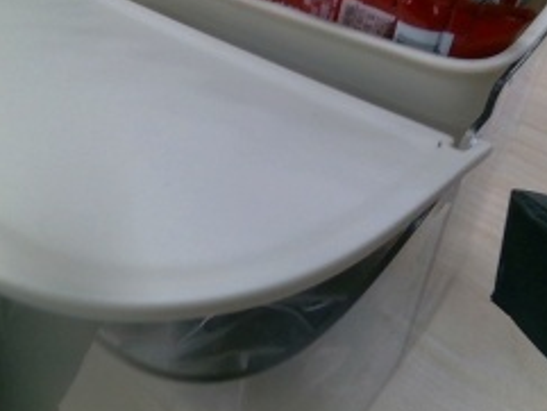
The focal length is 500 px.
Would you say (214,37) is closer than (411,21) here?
No

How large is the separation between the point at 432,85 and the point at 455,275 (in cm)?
13.8

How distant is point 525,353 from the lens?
0.199m

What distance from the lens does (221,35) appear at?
0.137m

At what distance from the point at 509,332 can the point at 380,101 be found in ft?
0.443

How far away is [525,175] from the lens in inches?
9.95

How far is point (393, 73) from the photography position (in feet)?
0.362

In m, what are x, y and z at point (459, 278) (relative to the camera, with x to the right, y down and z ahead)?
(0.082, 0.032, 0.222)

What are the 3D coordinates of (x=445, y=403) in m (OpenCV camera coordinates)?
(0.065, 0.075, 0.191)

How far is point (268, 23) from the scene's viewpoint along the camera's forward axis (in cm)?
12.7

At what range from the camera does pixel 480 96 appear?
0.102 meters

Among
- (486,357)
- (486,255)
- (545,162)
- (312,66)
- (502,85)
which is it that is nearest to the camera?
(502,85)

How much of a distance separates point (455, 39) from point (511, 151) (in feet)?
0.608

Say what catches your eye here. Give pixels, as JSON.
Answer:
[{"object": "clear wall", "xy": [280, 391]}, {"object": "lid", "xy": [123, 153]}]

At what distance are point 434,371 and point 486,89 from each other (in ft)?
0.438

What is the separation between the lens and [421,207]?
0.327 feet

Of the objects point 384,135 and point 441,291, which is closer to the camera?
point 384,135

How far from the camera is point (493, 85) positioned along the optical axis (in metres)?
0.101
